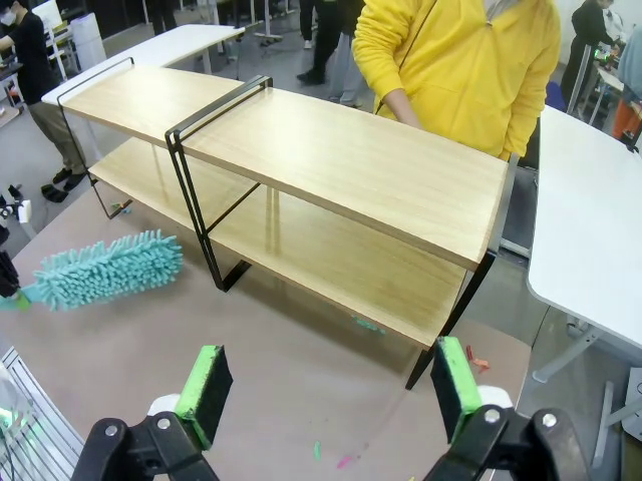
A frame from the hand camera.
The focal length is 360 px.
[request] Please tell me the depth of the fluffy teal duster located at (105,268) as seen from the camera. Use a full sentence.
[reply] The depth at the fluffy teal duster located at (105,268) is 55.1 centimetres.
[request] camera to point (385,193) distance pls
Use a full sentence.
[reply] The depth at point (385,193) is 38.3 centimetres.
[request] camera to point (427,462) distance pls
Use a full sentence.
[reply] Judging by eye, point (427,462) is 49.3 centimetres from the camera.
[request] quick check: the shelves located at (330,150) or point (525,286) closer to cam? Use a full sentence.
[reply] Between the shelves located at (330,150) and point (525,286), the one that comes first in depth is the shelves located at (330,150).
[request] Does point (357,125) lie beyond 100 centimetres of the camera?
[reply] no
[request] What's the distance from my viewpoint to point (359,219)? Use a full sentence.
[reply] Point (359,219) has a depth from the camera of 37.0 centimetres.
